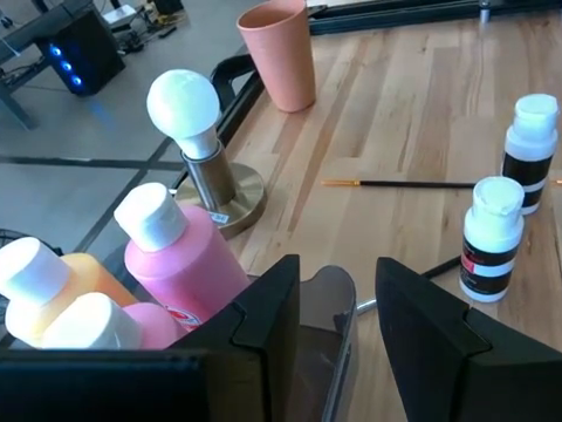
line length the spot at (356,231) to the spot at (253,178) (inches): 5
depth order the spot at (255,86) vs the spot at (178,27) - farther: spot at (178,27)
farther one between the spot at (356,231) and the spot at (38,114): spot at (38,114)
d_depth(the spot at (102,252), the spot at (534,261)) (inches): 59
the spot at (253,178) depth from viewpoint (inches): 16
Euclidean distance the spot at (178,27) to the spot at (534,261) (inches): 164
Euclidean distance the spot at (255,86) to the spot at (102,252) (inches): 58
